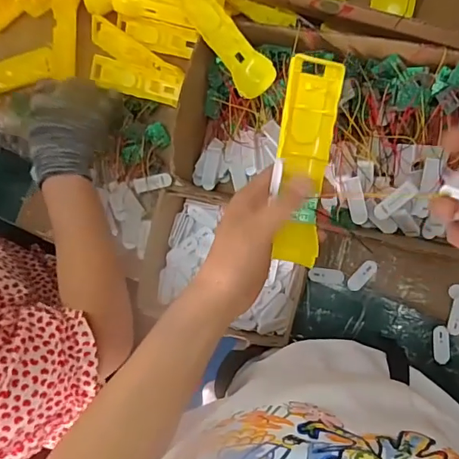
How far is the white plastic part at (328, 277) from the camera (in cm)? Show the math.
Endpoints: (307, 275), (345, 280)
True size ≈ 5.3 cm
Size in pixels = √((345 − 307)² + (280 − 275)²) = 38 px
Focal length ≈ 460 px
Distance from the camera = focal length × true size ÷ size in pixels = 460 × 5.3 ÷ 38 = 64.2 cm
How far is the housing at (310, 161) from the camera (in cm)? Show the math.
Endpoints: (317, 57), (287, 261)
True size ≈ 16.3 cm
Size in pixels = √((317 − 287)² + (261 − 57)²) = 206 px
Distance from the camera = focal length × true size ÷ size in pixels = 460 × 16.3 ÷ 206 = 36.4 cm
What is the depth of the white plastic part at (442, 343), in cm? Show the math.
Endpoints: (440, 325), (442, 365)
True size ≈ 5.4 cm
Size in pixels = √((442 − 440)² + (365 − 325)²) = 40 px
Distance from the camera = focal length × true size ÷ size in pixels = 460 × 5.4 ÷ 40 = 62.1 cm
